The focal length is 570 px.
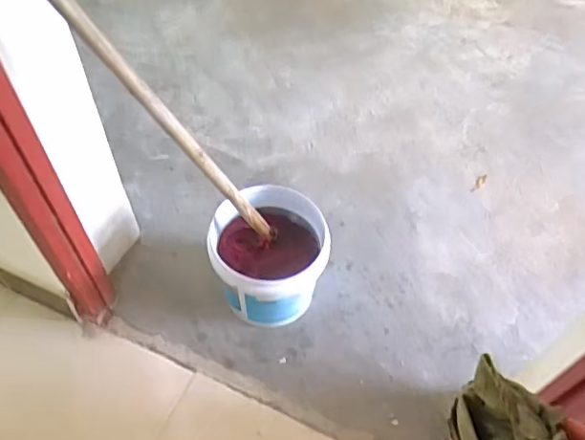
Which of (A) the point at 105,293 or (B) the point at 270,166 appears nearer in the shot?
(A) the point at 105,293

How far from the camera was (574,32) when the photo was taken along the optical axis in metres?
2.112

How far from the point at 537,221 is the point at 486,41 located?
0.743m

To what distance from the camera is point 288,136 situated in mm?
1744

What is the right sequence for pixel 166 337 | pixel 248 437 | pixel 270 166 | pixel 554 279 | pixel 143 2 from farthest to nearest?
pixel 143 2, pixel 270 166, pixel 554 279, pixel 166 337, pixel 248 437

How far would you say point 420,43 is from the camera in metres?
2.084

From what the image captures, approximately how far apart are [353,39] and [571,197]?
0.942 metres

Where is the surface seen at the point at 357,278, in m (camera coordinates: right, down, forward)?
(0.170, 0.155, 1.493)

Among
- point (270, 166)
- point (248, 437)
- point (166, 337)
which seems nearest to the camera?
point (248, 437)

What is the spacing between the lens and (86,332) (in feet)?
4.529

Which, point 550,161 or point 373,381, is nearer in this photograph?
point 373,381

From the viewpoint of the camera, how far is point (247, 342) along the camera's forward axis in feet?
4.500

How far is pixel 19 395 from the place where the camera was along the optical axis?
1324 millimetres

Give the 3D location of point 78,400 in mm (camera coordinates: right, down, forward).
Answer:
(-499, 421, 1320)

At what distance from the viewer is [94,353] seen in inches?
53.96

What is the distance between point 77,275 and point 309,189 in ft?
2.352

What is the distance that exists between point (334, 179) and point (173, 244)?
1.659 ft

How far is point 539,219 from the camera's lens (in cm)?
165.4

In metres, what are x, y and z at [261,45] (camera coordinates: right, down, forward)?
(-0.111, -0.623, 2.020)

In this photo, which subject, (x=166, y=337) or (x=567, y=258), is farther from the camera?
(x=567, y=258)

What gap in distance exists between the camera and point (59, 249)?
1111 mm

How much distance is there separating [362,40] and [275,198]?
105.0 cm

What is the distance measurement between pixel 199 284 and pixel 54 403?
433mm
